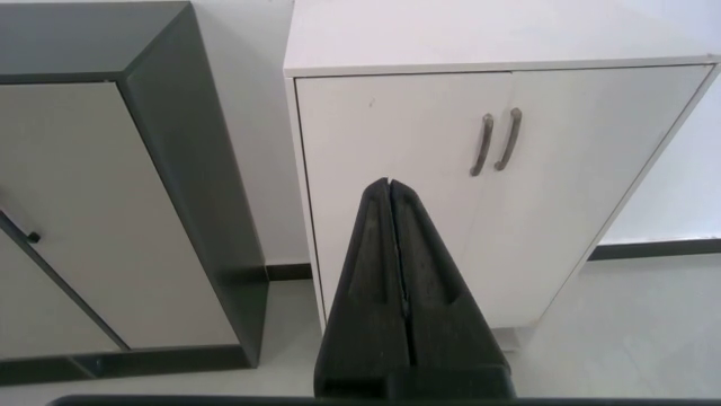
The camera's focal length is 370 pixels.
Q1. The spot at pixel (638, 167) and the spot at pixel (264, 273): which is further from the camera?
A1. the spot at pixel (264, 273)

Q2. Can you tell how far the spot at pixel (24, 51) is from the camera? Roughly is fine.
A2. 41 cm

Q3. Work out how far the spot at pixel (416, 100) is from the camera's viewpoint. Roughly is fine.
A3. 40 cm

